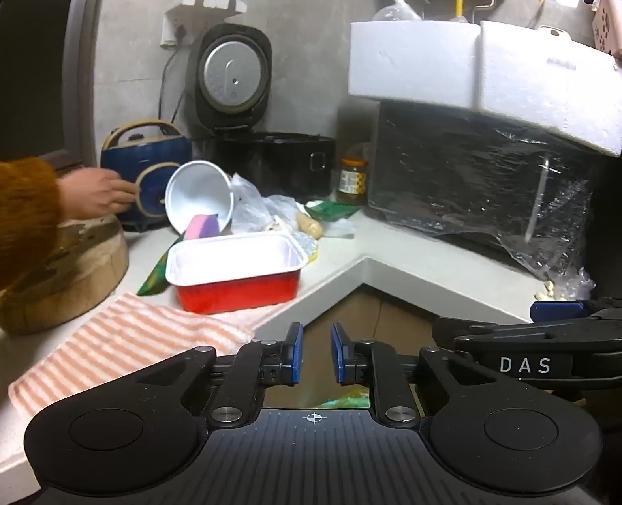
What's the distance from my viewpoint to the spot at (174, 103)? 0.67 metres
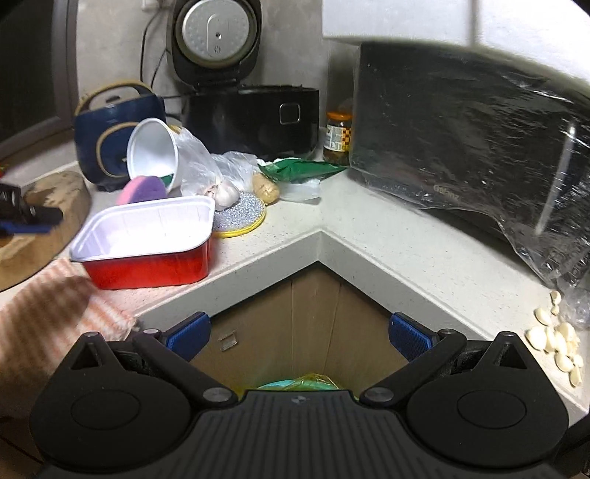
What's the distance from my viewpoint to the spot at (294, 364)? 0.53 metres
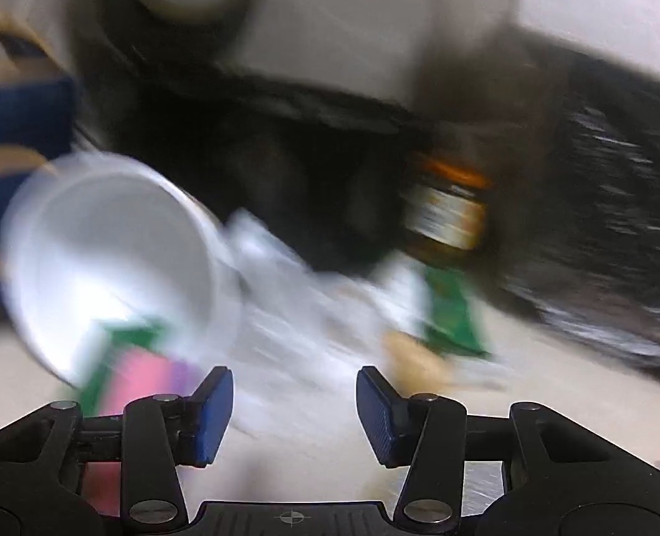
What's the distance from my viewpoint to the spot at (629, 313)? 0.38 metres
